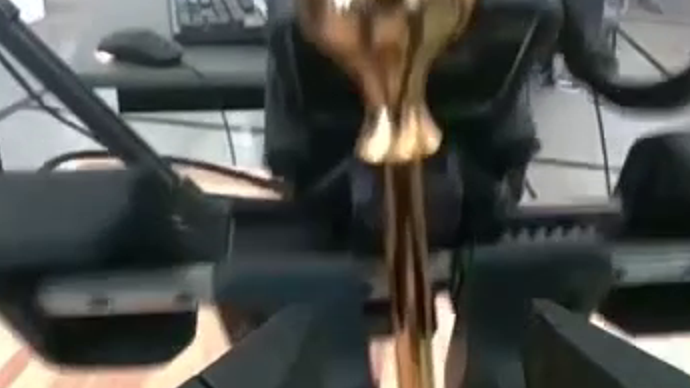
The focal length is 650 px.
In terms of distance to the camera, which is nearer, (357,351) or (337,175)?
(357,351)

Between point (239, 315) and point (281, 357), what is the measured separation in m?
0.042

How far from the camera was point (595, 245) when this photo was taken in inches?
5.22

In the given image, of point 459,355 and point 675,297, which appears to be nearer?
point 459,355

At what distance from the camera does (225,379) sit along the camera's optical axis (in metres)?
0.074

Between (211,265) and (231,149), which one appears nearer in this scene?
(211,265)

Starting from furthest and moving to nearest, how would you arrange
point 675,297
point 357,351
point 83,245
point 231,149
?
point 231,149 > point 675,297 > point 83,245 > point 357,351

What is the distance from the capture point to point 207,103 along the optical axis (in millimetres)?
844

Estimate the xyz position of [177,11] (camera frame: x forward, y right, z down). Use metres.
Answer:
(1.015, -0.257, -0.280)

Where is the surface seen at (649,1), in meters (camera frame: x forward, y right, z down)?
(4.957, 2.347, -1.484)

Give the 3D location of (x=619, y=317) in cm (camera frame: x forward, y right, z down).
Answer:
(15.8, 6.8, 3.1)

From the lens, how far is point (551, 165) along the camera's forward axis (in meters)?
2.808

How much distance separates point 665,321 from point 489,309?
66 mm

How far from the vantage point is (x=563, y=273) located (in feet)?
0.401

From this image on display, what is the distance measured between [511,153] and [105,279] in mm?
91

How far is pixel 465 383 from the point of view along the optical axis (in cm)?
11.4

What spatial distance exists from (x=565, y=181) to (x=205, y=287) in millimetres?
2717

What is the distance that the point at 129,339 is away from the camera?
6.22 inches

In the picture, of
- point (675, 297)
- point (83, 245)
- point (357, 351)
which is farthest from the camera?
point (675, 297)

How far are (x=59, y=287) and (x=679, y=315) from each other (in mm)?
143

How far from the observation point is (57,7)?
334.4 centimetres

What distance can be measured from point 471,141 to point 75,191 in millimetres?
85

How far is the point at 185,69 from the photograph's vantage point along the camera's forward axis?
0.848m
